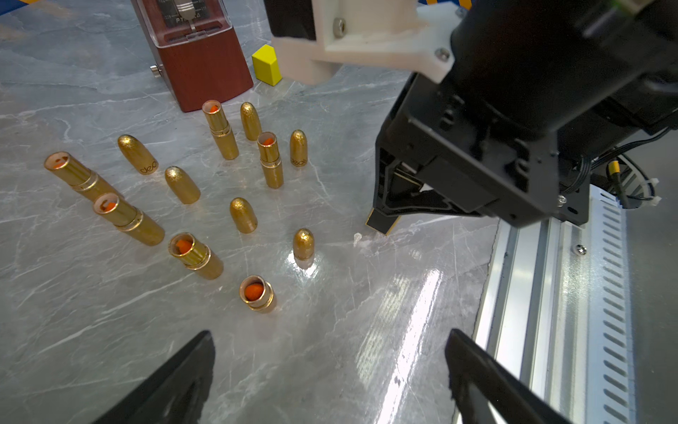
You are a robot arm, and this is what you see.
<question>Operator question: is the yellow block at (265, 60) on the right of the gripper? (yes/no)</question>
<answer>No</answer>
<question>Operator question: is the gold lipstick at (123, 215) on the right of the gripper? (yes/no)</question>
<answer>No</answer>
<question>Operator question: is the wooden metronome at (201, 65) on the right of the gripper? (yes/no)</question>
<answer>No</answer>
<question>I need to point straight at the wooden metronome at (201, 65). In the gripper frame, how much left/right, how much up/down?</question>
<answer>Left 0.14m and up 0.10m</answer>
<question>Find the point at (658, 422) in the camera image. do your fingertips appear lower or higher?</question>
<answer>Higher</answer>
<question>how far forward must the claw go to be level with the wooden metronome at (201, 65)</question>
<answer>0.23m</answer>
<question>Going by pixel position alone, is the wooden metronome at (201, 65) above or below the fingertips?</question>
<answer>Above</answer>
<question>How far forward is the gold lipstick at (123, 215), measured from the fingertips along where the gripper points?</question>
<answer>0.09m</answer>
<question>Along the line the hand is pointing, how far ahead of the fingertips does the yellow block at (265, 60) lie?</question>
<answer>0.28m</answer>
